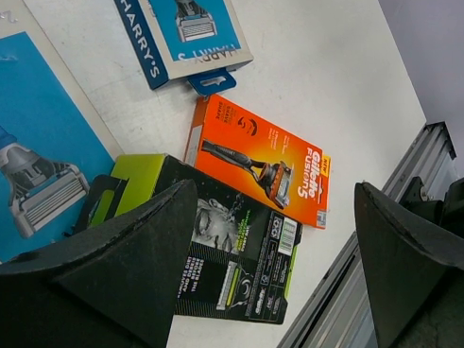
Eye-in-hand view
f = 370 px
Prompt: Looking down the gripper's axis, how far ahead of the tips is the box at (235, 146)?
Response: About 15.4 centimeters along the axis.

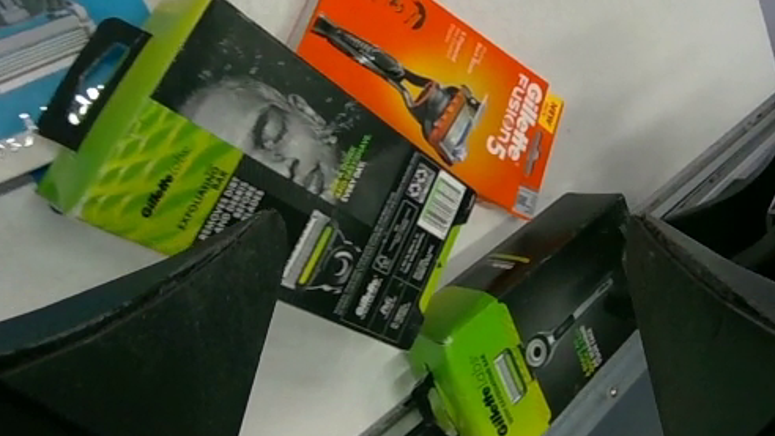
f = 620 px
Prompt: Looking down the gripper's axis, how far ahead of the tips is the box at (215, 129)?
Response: About 7.6 centimeters along the axis.

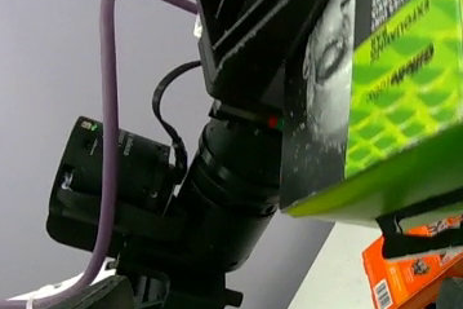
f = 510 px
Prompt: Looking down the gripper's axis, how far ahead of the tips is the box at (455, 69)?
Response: About 1.3 centimeters along the axis.

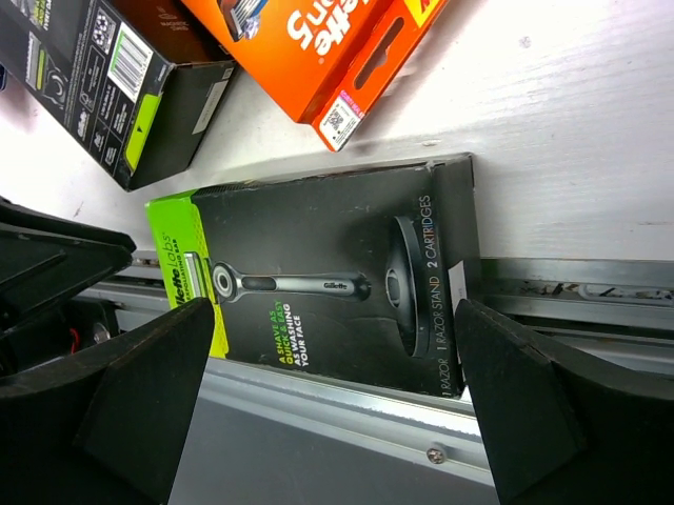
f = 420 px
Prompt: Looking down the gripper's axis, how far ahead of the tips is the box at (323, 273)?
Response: About 3.0 centimeters along the axis.

